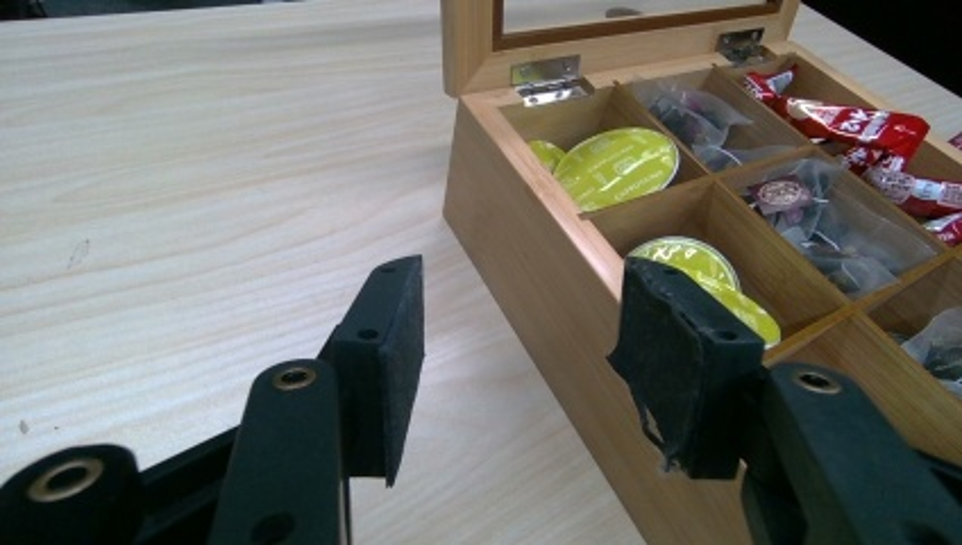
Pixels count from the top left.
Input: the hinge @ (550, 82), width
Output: About 2.0 centimeters, judging by the image.
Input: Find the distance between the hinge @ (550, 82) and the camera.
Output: Roughly 22.9 centimeters.
